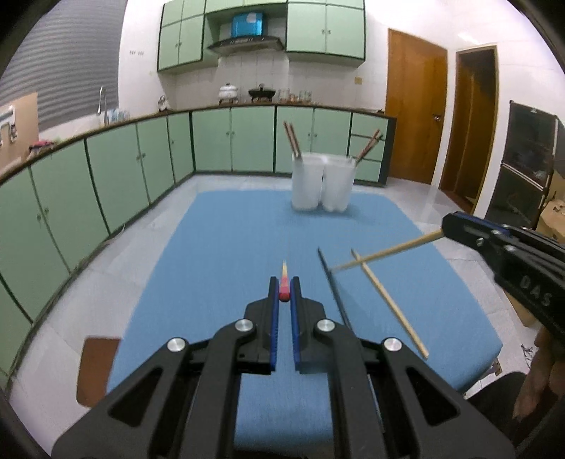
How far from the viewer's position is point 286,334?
0.247 meters

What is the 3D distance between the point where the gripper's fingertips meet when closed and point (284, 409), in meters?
0.150

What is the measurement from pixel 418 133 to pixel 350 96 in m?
1.028

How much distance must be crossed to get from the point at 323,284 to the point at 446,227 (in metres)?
0.219

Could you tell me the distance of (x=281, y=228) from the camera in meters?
0.452

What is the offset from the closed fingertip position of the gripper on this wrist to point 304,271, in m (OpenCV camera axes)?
(0.033, 0.029, 0.215)

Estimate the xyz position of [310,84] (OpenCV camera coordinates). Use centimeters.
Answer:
(31.3, -173.9, 213.1)

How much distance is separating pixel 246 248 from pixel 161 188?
175.5cm

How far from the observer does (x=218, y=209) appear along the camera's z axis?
514 millimetres

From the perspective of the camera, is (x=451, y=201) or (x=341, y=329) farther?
(x=451, y=201)

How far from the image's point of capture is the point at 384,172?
81.37 inches

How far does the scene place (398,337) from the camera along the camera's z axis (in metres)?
0.235

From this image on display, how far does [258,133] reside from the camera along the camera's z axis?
203.7 centimetres

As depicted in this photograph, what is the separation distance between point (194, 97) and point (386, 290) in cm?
306.1

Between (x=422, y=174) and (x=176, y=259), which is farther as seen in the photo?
(x=422, y=174)

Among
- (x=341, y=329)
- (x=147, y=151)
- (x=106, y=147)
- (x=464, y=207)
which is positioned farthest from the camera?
(x=464, y=207)

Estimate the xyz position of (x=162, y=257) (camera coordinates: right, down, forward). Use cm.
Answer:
(-22.5, 4.9, 35.6)

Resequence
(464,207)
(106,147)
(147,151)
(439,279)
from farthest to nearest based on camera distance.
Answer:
(464,207) → (147,151) → (106,147) → (439,279)

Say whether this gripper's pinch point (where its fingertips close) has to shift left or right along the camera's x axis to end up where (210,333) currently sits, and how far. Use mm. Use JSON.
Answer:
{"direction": "left", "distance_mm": 92}

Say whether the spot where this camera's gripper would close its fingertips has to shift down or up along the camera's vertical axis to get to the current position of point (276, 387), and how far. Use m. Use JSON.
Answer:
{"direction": "down", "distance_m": 0.131}

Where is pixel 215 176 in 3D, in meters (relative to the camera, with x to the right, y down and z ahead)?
(-0.773, -0.622, 2.296)

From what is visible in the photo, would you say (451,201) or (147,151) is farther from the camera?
(451,201)

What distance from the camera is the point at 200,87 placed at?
2235 millimetres

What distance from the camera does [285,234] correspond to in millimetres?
432

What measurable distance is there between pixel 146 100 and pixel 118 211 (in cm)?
151.0

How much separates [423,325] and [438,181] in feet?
10.010

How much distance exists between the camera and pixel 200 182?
2.120 m
